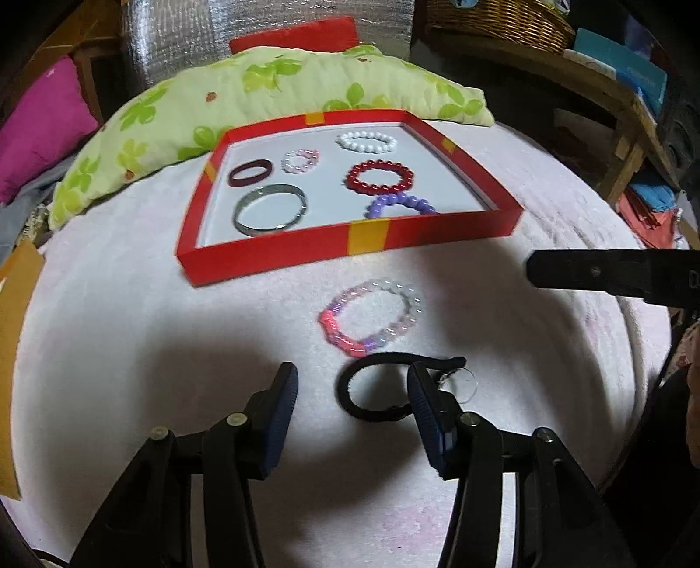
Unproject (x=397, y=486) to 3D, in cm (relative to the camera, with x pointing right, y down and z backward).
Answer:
(2.2, 8.9, -10.4)

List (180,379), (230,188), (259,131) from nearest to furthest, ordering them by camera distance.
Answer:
(180,379) → (230,188) → (259,131)

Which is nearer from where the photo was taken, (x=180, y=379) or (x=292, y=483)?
(x=292, y=483)

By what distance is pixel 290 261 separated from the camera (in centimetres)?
17.3

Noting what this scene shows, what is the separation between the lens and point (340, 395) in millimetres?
128

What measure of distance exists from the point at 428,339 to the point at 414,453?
64mm

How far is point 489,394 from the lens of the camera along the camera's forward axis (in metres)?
0.128

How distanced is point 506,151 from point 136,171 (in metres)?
0.607

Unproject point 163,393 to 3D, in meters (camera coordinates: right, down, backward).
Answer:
(-0.110, 0.056, -0.124)

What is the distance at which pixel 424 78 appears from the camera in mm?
349

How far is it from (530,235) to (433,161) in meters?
0.141

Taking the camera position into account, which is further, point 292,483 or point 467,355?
point 467,355

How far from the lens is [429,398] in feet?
0.296

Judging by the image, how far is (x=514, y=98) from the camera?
0.630 metres

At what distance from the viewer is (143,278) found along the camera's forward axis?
17.3cm

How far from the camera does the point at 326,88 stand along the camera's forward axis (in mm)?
317

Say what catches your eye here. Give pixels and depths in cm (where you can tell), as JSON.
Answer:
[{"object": "dark red ring-shaped bangle", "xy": [248, 173]}, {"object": "small clear charm", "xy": [460, 385]}, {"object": "red tray", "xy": [350, 238], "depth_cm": 16.8}, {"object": "pink bedspread", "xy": [131, 341], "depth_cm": 14.1}, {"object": "small pink beaded bracelet", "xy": [300, 160]}, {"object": "silver bangle", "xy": [269, 210]}]

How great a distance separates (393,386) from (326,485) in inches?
2.40
